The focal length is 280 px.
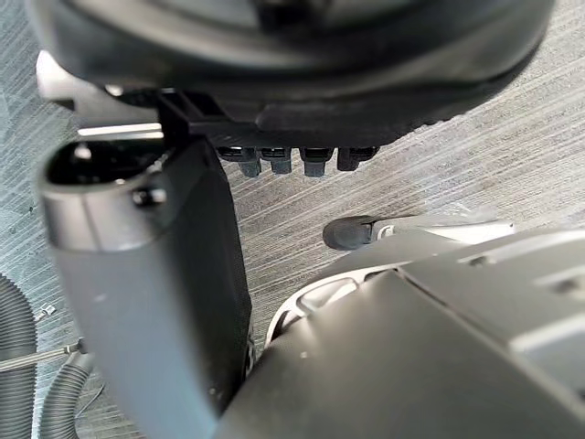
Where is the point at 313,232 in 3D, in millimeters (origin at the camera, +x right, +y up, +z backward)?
(36, -19, -596)

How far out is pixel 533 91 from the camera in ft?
1.54

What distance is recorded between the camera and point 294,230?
609mm

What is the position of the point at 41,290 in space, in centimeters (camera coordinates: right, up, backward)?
(-80.4, -20.9, -86.2)

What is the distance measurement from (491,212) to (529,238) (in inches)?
17.66

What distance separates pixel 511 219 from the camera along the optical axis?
48.9cm

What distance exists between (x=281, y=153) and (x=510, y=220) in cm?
53.6

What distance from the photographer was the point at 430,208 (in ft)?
1.73

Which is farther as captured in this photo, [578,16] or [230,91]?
[578,16]

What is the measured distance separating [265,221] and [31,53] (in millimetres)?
973

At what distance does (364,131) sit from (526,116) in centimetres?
57.4

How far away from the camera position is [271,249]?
628mm

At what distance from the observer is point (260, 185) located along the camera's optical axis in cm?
63.0

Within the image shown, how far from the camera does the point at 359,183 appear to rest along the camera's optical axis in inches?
22.20

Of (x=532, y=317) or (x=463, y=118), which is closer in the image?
(x=532, y=317)

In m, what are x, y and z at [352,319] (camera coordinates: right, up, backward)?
(0.015, -0.026, -0.074)

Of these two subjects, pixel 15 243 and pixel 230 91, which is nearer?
pixel 230 91

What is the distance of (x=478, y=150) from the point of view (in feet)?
1.64

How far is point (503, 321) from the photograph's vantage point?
6.8 centimetres

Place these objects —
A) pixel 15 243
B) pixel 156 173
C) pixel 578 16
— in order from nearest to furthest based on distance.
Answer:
pixel 156 173 → pixel 578 16 → pixel 15 243

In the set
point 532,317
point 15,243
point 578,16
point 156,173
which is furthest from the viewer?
point 15,243

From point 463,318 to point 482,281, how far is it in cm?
2.4

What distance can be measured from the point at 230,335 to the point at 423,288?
0.189 feet
